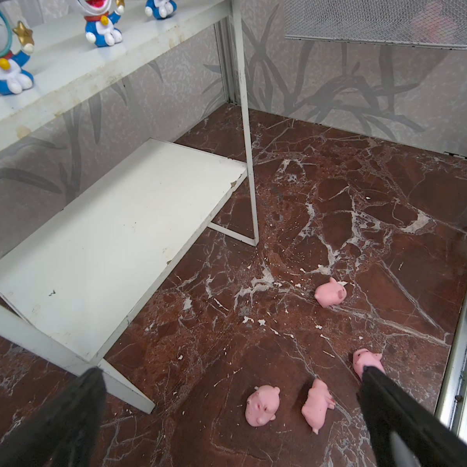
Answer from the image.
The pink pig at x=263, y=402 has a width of 4 centimetres.
